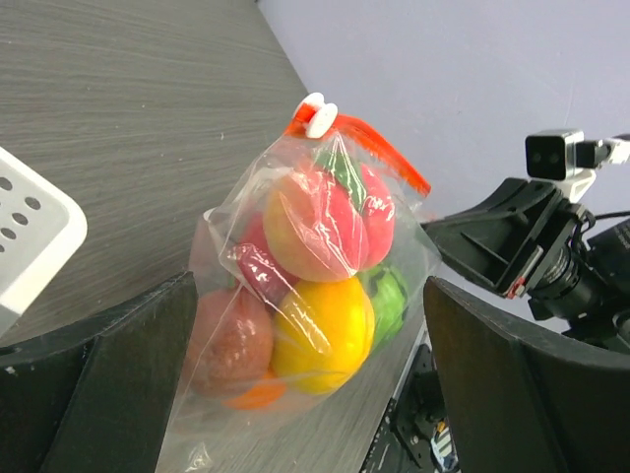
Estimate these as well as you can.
Which is safer from a crop that removes the bottom part of the photo, the green fruit @ [338, 163] or the red fruit @ [230, 347]?
Answer: the green fruit
Which side edge of the image is the red fruit @ [230, 347] not nearer to than the green fruit @ [338, 163], left or right?
Answer: right
Pulling the white slotted basket @ [42, 222] to centre it in the picture: is the trailing edge its right or left side?
Answer: left
A person facing toward the camera: which side of the yellow fruit @ [325, 319] is the red fruit @ [230, 347] on for them, right or left?
Answer: right
